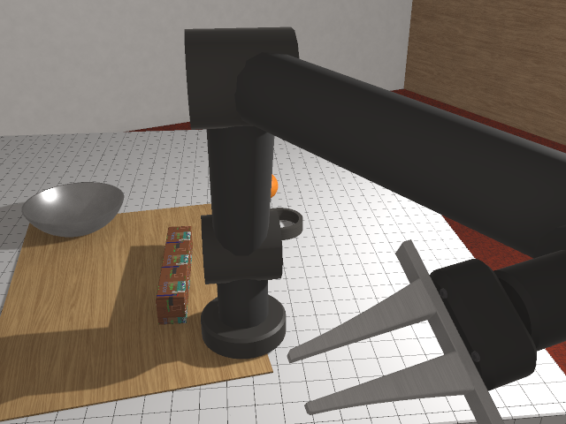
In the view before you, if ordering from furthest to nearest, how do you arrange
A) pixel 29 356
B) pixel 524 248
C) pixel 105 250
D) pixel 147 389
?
pixel 105 250 > pixel 29 356 > pixel 147 389 > pixel 524 248

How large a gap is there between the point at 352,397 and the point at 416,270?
7.6 centimetres

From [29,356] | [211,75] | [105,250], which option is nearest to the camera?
[211,75]

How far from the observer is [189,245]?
961mm

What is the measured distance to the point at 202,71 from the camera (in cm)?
48.9

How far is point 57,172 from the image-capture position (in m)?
1.353

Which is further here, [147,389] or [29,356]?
[29,356]

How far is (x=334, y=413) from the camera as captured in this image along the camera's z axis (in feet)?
2.244

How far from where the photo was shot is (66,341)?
79.8 cm

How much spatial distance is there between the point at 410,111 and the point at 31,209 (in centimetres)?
89.3

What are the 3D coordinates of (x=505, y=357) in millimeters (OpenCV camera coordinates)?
(107, 70, 269)

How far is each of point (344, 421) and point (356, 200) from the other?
0.620 meters

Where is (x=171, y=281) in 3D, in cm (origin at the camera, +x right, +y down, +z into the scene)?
(-17.1, 10.6, 85.6)

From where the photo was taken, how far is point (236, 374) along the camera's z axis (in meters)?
0.740

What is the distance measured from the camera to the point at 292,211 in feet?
3.665

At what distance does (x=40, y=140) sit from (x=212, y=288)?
91.4 centimetres

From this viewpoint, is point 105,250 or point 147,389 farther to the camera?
point 105,250

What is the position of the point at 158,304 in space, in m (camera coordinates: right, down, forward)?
(-0.181, 0.134, 0.814)

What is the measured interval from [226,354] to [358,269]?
310 mm

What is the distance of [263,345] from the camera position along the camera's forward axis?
29.96 inches

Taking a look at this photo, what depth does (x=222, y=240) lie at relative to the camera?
0.693 meters

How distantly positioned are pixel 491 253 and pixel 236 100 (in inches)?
82.96

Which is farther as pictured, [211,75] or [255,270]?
[255,270]
